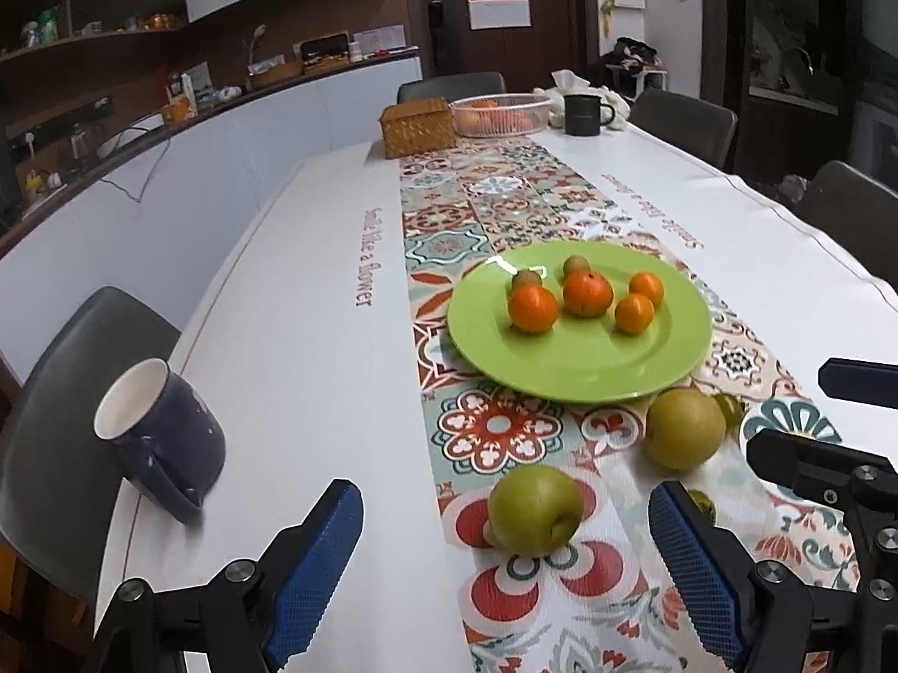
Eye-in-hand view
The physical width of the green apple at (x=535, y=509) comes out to 0.05 m.
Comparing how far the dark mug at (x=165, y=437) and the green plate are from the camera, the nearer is the dark mug.
